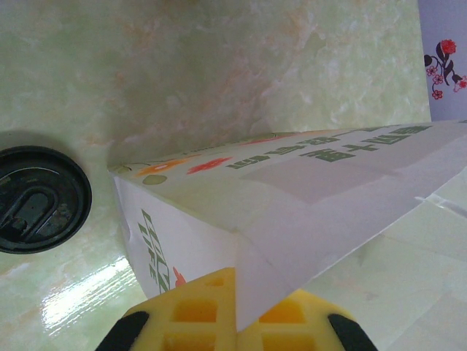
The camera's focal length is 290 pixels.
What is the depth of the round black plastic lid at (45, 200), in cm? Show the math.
Actual size ≈ 8.5 cm
Edges: (45, 148), (45, 249)
Size in the image = 249 - 148 = 101 px
Distance = focal length · actual size / size in the image = 290 · 8.5 / 101 = 24.4 cm
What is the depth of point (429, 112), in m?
0.586
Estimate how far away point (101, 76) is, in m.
0.269
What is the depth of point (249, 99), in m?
0.357
